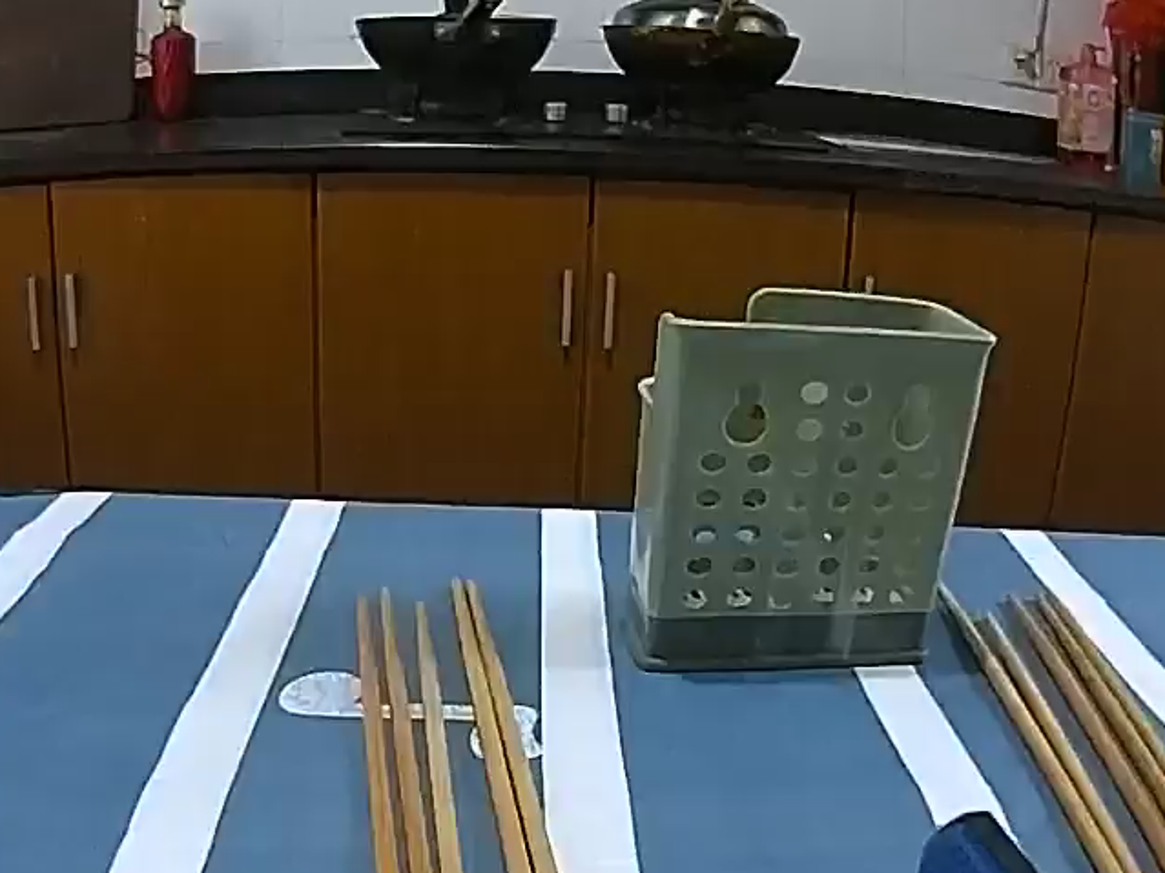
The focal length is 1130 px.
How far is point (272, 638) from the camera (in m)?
0.463
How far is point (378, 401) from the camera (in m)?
1.605
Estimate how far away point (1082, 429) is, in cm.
162.3
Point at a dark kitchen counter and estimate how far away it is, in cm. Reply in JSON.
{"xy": [93, 166], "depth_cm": 147.1}
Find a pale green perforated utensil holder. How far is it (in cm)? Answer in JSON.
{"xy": [795, 494], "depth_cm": 42.2}
